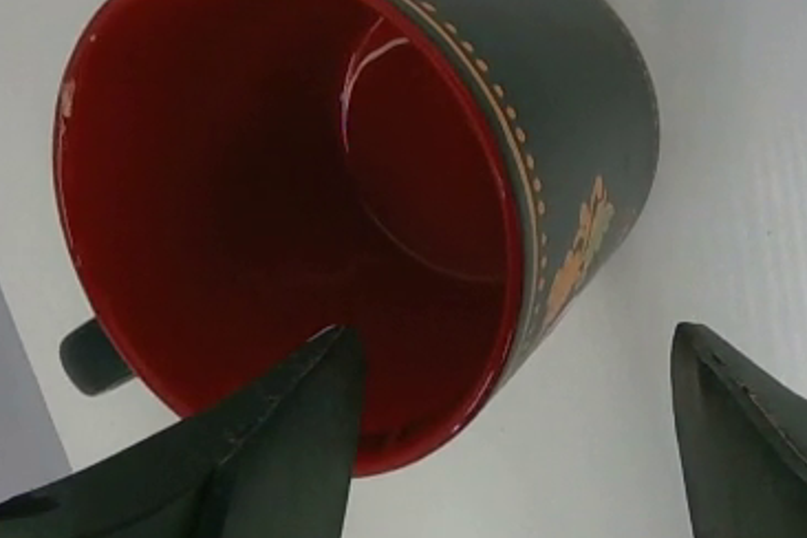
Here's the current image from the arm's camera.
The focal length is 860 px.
Operator: In a frame centered on the handle at (93, 367) with image x pointing right, is the x coordinate of the cup at (397, 146) positive or negative?
Robot: positive
Operator: With scissors working up from the picture's bottom, which of the cup at (397, 146) or the handle at (93, 367) do they reach first?
Robot: the handle
Operator: If each half of the frame held a separate inventory, which half's inventory, right or left, would contain the handle at (93, 367)?
Robot: left
